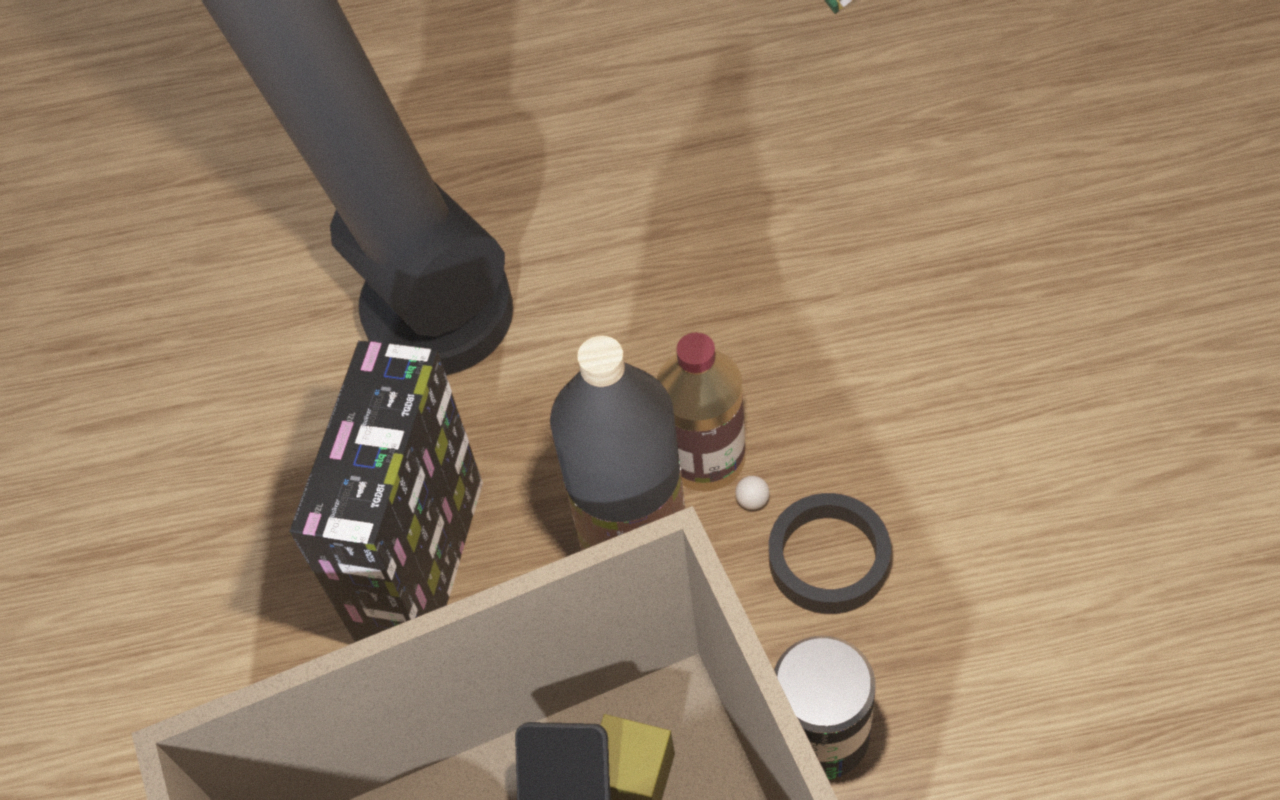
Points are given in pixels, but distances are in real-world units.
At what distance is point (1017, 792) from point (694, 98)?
0.75 meters

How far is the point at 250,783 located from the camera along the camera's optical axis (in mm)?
1119

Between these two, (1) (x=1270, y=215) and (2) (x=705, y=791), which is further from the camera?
(1) (x=1270, y=215)

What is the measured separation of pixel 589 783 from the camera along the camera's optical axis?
1.12 m

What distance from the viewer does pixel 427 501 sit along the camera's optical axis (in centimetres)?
120.5

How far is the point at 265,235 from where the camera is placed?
1.52 metres

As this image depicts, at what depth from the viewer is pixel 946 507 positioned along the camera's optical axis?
4.284 ft

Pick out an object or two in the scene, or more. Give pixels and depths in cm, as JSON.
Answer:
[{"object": "box", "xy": [389, 491], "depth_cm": 111.7}, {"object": "block", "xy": [638, 759], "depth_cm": 115.5}]

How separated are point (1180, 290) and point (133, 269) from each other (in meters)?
0.98

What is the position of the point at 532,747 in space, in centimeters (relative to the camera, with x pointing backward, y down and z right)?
(-113.4, 25.2, -7.8)

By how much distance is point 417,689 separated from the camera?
3.624 feet

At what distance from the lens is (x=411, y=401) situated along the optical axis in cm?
115.7

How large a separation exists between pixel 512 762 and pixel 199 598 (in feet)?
1.02

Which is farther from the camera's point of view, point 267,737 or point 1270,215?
point 1270,215

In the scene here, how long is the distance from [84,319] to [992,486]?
0.86m

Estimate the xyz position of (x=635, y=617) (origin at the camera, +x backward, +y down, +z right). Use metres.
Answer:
(-1.151, 0.160, -0.003)

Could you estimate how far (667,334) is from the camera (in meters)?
1.42

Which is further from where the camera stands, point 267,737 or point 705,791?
point 705,791
